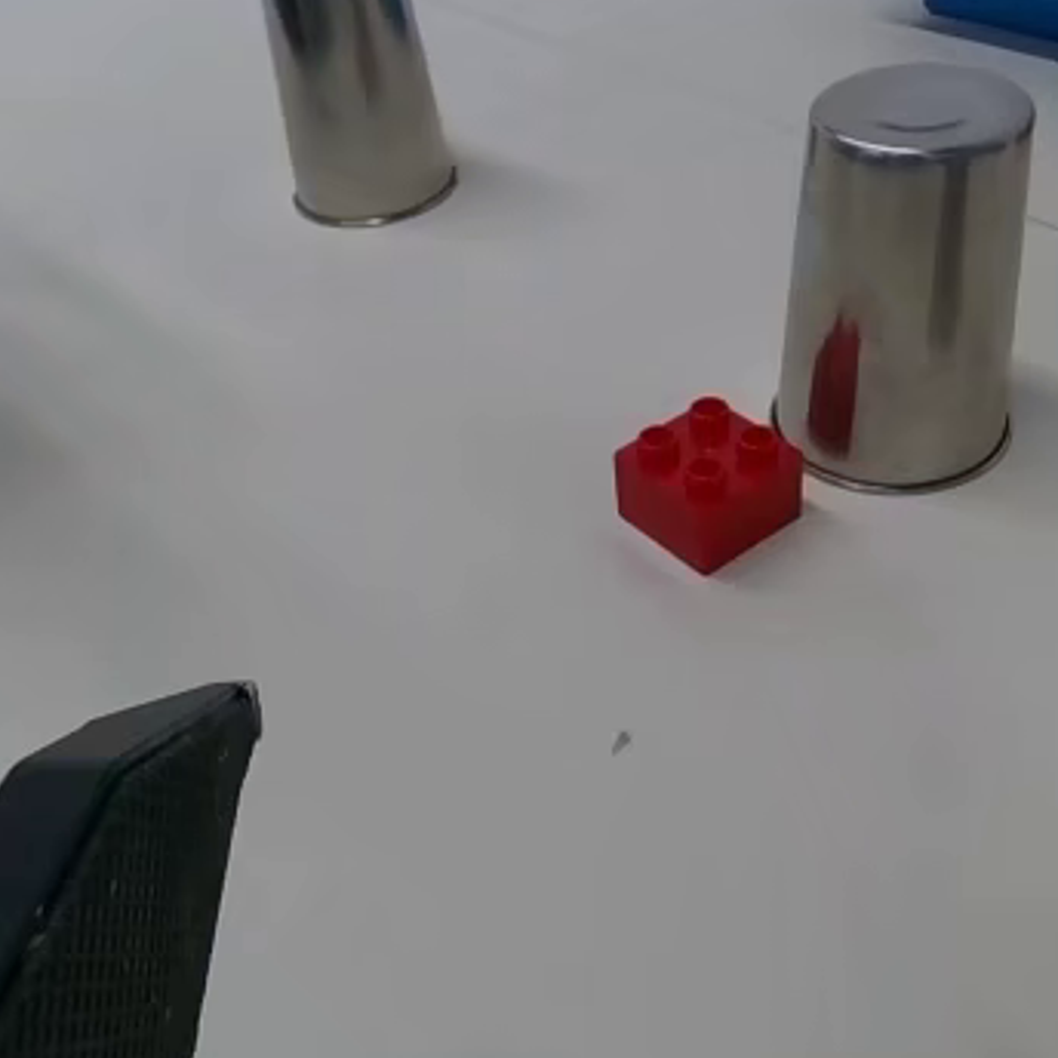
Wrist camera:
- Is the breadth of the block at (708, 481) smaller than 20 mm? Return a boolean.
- False
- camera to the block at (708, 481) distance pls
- ~26.7 cm
